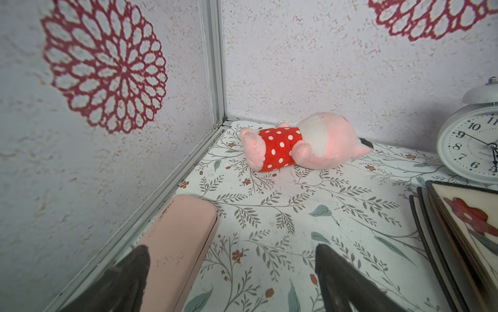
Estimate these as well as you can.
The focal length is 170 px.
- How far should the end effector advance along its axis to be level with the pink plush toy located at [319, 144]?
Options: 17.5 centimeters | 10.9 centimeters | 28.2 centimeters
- 17.5 centimeters
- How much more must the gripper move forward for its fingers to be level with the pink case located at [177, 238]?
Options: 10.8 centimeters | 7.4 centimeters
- 7.4 centimeters
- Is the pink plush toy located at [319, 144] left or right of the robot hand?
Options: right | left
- right
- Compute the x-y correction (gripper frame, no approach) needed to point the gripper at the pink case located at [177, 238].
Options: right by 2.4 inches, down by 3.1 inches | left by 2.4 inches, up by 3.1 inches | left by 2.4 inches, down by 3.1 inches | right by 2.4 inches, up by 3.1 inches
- left by 2.4 inches, down by 3.1 inches
